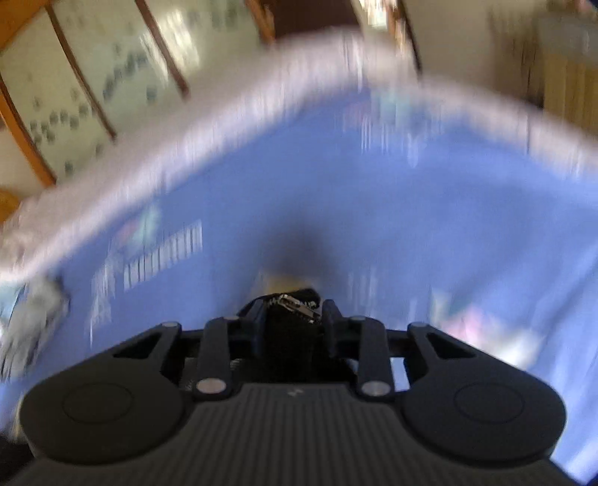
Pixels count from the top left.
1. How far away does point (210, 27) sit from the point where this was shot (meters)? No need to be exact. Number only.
1.5
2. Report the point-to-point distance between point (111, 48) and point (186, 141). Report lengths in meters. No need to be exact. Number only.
1.7
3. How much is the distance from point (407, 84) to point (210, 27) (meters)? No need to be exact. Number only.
1.7
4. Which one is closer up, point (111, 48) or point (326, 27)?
point (111, 48)
